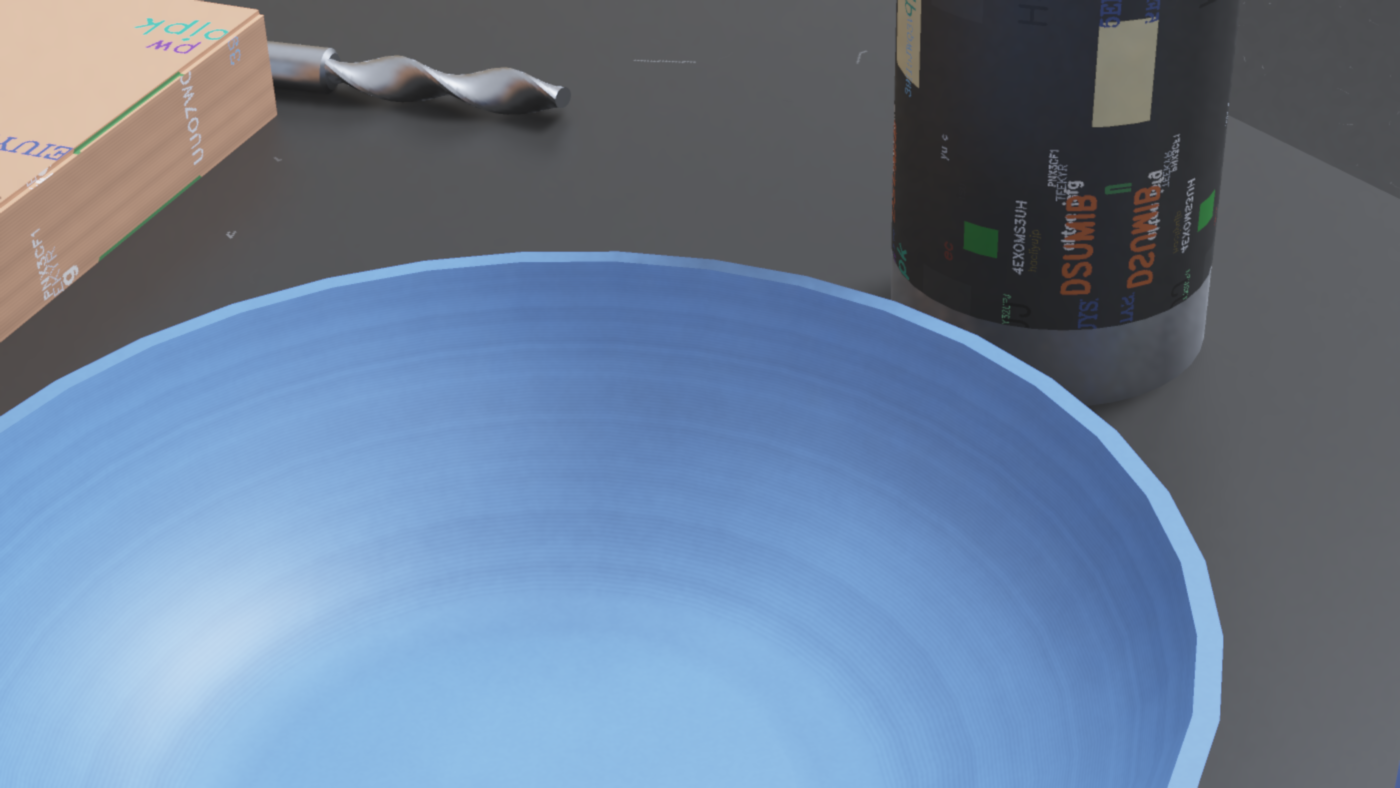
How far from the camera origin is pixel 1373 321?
0.408 metres

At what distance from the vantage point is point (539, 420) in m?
0.354

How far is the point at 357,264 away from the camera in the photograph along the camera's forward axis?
17.10 inches

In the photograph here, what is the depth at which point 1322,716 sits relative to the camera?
322mm

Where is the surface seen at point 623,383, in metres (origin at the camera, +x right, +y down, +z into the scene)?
(-0.012, -0.002, 0.355)

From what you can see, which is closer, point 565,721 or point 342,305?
point 565,721

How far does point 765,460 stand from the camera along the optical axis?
1.136ft

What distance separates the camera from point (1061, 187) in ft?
1.200

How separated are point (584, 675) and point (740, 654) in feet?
0.073

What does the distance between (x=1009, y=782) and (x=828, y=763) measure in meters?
0.028

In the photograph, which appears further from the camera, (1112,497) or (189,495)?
(189,495)

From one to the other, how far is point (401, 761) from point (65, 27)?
218 millimetres

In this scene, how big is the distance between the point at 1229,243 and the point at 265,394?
0.185 metres

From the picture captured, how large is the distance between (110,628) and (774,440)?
99mm

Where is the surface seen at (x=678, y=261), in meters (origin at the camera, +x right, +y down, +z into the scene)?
(-0.003, -0.020, 0.353)

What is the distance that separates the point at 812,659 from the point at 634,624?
1.06 inches

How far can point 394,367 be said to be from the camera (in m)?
0.353

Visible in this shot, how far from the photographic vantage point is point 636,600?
0.341 meters

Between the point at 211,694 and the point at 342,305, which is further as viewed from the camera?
the point at 342,305

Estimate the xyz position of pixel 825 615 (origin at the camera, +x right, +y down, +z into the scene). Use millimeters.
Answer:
(18, 31, 331)

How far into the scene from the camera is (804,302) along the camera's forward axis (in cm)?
34.6
